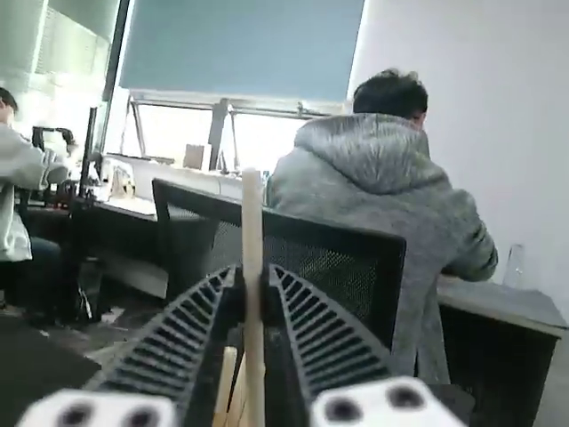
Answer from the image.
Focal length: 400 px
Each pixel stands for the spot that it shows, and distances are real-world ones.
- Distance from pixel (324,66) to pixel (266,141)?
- As the crow flies, pixel (266,141) to pixel (324,66) is 0.49m.
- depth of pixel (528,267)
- Seen from the camera, pixel (528,267) lies at a depth of 1.37m.
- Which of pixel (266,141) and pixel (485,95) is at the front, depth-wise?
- Of pixel (485,95) and pixel (266,141), the one nearer the lens is pixel (485,95).
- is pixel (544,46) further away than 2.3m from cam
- No.
